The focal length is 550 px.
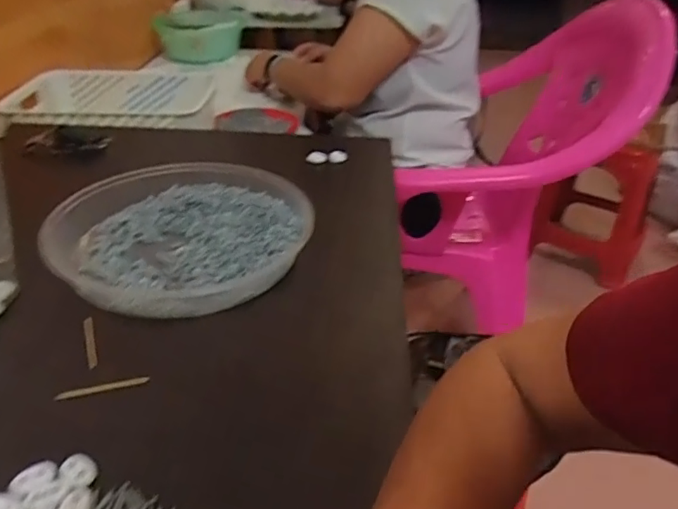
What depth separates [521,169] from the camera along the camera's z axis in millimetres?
950

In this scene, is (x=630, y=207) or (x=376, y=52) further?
(x=630, y=207)

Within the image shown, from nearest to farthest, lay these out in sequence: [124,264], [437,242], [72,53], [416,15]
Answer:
[124,264]
[416,15]
[437,242]
[72,53]

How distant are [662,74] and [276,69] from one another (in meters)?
0.738

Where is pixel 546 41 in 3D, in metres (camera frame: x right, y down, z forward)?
(0.450, -0.460, 1.195)

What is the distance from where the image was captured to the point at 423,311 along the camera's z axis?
5.582ft

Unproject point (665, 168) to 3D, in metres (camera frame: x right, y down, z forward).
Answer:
(1.151, -0.303, 1.945)

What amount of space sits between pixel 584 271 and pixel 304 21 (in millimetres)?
1188

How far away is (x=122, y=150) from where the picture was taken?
2.372ft

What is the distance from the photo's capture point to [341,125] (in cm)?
114.1

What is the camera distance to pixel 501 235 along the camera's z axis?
3.996 ft

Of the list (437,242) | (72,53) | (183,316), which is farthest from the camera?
(72,53)

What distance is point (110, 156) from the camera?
2.355 feet

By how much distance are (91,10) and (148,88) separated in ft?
2.254

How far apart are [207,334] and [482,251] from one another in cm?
88.2

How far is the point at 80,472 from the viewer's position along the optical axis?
32.0cm

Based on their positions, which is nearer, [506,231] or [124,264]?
[124,264]

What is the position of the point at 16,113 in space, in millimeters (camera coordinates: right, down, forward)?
(-479, -209, 819)

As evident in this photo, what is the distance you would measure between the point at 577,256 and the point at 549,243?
3.76 inches

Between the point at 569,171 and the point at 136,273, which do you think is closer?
the point at 136,273

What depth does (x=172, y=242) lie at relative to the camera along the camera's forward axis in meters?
0.528

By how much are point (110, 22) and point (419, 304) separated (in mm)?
1213

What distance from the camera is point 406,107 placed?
1078 millimetres
